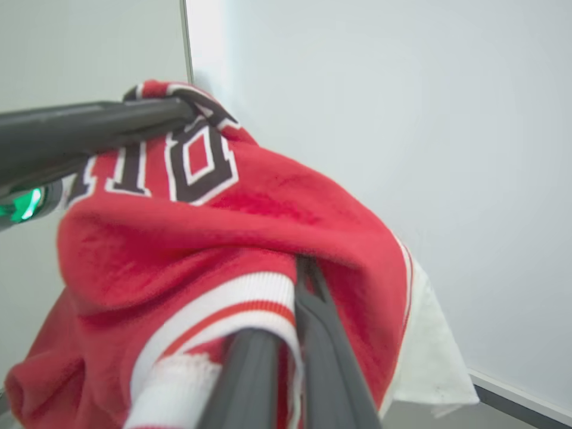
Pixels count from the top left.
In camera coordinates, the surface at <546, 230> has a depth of 466 mm.
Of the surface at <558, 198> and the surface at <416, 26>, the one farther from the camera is the surface at <416, 26>.
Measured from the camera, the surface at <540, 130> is 442 mm away.
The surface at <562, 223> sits 449 mm from the camera.
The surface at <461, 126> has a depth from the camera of 518 mm.
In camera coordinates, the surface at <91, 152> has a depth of 104 mm.
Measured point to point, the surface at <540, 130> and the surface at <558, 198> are 114 mm apart.
